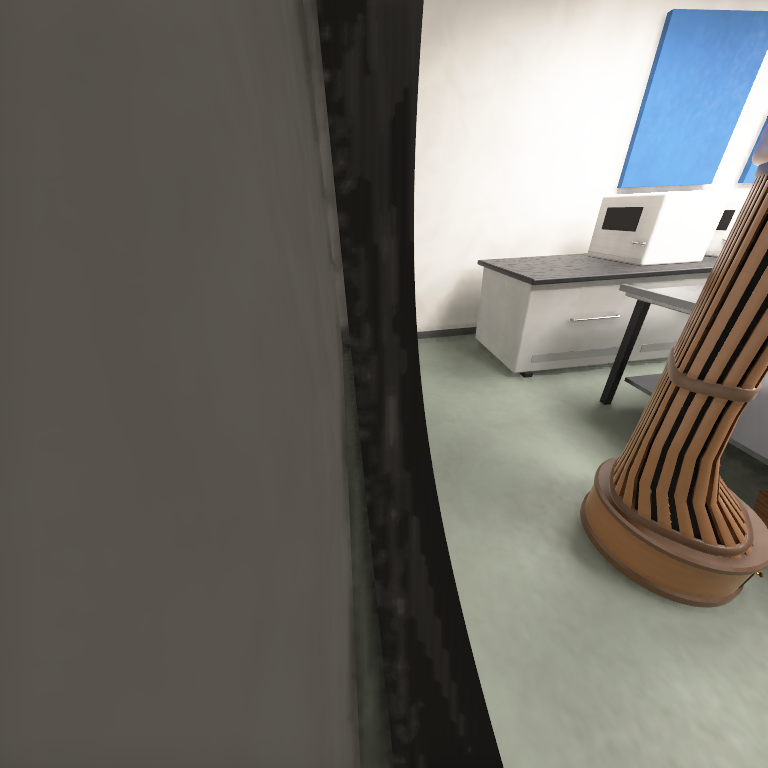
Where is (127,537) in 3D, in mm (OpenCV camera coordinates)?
(-102, 61, 122)

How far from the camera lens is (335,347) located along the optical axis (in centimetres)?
199.0

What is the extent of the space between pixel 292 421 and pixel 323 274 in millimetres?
1230

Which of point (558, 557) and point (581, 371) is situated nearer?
point (558, 557)

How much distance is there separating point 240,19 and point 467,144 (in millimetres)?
3339

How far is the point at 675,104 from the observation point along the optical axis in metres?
2.973

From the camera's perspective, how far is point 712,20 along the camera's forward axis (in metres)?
2.701

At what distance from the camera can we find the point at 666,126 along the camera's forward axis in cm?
305.4

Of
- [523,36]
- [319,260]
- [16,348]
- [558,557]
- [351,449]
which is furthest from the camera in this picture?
[523,36]

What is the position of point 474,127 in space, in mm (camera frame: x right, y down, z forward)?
(863, -2446, 2905)

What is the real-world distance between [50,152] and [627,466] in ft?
5.621

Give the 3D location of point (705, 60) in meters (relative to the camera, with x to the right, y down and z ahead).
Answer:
(2.992, -3.010, 2.835)

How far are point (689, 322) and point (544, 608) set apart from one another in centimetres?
123.9

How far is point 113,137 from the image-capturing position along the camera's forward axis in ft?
0.448

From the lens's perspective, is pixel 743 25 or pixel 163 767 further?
pixel 743 25

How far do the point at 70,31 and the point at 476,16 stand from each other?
3902mm

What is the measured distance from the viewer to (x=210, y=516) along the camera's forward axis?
0.188 meters

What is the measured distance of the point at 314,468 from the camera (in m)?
0.614

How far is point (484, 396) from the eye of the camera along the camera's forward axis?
2654mm

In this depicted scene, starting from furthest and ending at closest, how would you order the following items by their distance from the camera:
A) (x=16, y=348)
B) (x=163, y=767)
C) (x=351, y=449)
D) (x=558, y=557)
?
1. (x=351, y=449)
2. (x=558, y=557)
3. (x=163, y=767)
4. (x=16, y=348)

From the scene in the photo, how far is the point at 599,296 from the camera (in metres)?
2.606

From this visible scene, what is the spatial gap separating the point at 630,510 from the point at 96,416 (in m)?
1.706

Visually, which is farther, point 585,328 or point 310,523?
point 585,328
